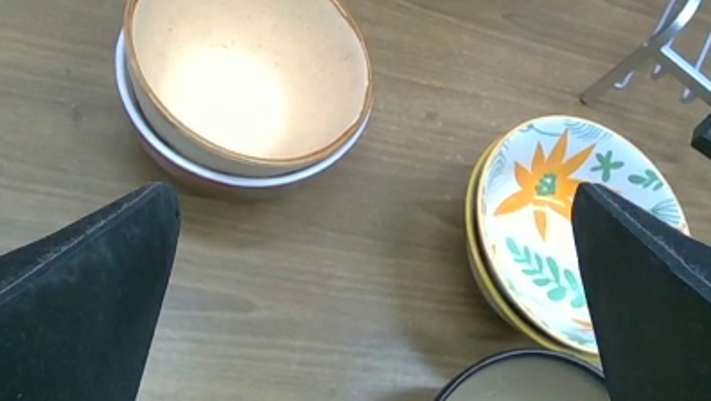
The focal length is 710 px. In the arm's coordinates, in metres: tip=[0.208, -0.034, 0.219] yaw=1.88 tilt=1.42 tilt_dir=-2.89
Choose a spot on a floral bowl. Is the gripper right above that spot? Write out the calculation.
Floral bowl: pixel (535, 168)
Where the gripper would land: (232, 376)
Gap right in the picture ≈ 0.143 m
Gap up in the picture ≈ 0.110 m
Picture right, in the arm's axes = (cos(yaw), sin(yaw)) = (cos(1.88), sin(1.88)) = (-0.304, 0.953)
Picture up, in the arm's axes = (-sin(yaw), cos(yaw)) = (-0.953, -0.304)
Move = gap right × picture right + gap up × picture up = 0.143 × (-0.304, 0.953) + 0.110 × (-0.953, -0.304) = (-0.148, 0.103) m
Target = tip + move = (0.208, -0.034) + (-0.148, 0.103) = (0.060, 0.069) m
Distance to move = √((-0.148)² + 0.103²) = 0.180 m
Lined up (within 0.02 m)? 0.180 ≥ 0.02, so no
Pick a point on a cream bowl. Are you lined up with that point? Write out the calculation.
Cream bowl: pixel (248, 65)
Where the gripper would land: (232, 376)
Gap right in the picture ≈ -0.015 m (measured in the arm's xy plane; from this camera angle, the point appears right of the landing spot)
Gap up in the picture ≈ 0.144 m
Picture right, in the arm's axes = (cos(yaw), sin(yaw)) = (cos(1.88), sin(1.88)) = (-0.304, 0.953)
Picture up, in the arm's axes = (-sin(yaw), cos(yaw)) = (-0.953, -0.304)
Move = gap right × picture right + gap up × picture up = -0.015 × (-0.304, 0.953) + 0.144 × (-0.953, -0.304) = (-0.133, -0.058) m
Target = tip + move = (0.208, -0.034) + (-0.133, -0.058) = (0.075, -0.092) m
Distance to move = √((-0.133)² + (-0.058)²) = 0.145 m
Lined up (within 0.02 m)? 0.145 ≥ 0.02, so no
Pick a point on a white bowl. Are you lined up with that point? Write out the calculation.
White bowl: pixel (193, 173)
Where the gripper would land: (232, 376)
Gap right in the picture ≈ -0.034 m
Gap up in the picture ≈ 0.069 m
Picture right, in the arm's axes = (cos(yaw), sin(yaw)) = (cos(1.88), sin(1.88)) = (-0.304, 0.953)
Picture up, in the arm's axes = (-sin(yaw), cos(yaw)) = (-0.953, -0.304)
Move = gap right × picture right + gap up × picture up = -0.034 × (-0.304, 0.953) + 0.069 × (-0.953, -0.304) = (-0.055, -0.053) m
Target = tip + move = (0.208, -0.034) + (-0.055, -0.053) = (0.153, -0.087) m
Distance to move = √((-0.055)² + (-0.053)²) = 0.076 m
Lined up (within 0.02 m)? 0.076 ≥ 0.02, so no
